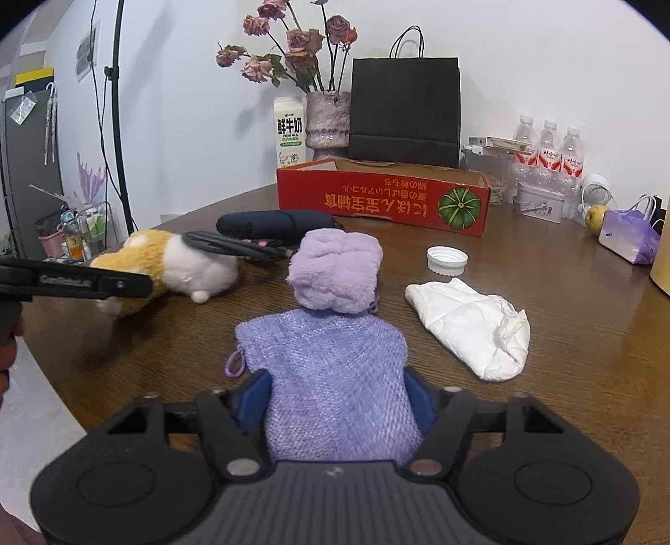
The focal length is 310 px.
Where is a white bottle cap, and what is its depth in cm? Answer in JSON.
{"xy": [447, 260], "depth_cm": 27.8}
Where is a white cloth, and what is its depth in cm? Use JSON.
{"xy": [473, 327], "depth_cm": 19.6}
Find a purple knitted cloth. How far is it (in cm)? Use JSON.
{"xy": [331, 369], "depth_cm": 14.6}
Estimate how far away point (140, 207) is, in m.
1.289
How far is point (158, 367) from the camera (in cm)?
17.8
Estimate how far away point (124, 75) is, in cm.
94.5
